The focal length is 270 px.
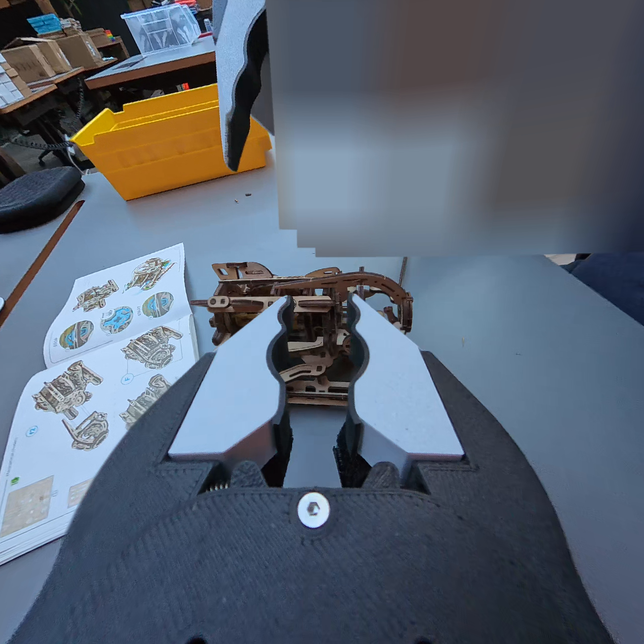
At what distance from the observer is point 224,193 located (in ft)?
1.50

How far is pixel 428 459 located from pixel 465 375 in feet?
0.53

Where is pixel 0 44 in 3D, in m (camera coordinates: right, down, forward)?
(-5.508, -4.756, 4.624)

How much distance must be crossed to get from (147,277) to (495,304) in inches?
14.79

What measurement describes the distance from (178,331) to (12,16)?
8497mm

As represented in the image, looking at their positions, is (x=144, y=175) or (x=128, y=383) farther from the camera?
(x=144, y=175)

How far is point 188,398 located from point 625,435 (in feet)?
0.79

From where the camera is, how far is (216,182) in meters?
0.49

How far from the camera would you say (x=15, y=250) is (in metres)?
0.43

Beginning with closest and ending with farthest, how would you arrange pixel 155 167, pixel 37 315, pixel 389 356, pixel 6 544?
1. pixel 389 356
2. pixel 6 544
3. pixel 37 315
4. pixel 155 167

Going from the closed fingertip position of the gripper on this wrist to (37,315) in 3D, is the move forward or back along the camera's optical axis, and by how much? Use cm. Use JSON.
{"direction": "forward", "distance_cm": 16.2}

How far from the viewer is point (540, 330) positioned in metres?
0.21

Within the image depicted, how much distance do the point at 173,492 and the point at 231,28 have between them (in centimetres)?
21.1

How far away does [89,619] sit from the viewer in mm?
39

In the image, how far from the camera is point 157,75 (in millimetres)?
1294

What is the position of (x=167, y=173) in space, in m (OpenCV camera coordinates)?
(-0.269, -0.259, 0.471)

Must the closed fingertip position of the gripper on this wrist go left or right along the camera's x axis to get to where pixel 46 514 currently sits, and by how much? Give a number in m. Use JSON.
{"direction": "left", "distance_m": 0.179}

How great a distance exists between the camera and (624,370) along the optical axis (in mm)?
186

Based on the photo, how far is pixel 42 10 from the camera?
4.80 meters

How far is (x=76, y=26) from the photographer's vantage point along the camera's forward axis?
13.198ft

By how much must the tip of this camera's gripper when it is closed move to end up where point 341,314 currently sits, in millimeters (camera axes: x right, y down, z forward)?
(13, 10, 19)

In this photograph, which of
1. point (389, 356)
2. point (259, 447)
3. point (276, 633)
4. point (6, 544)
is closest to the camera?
point (276, 633)

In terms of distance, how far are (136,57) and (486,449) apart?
2.82 m

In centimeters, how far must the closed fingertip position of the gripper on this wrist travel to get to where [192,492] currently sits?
11.2

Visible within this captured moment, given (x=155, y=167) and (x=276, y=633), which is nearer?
(x=276, y=633)

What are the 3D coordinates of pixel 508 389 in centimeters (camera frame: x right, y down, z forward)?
(13.1, 4.7, 19.0)
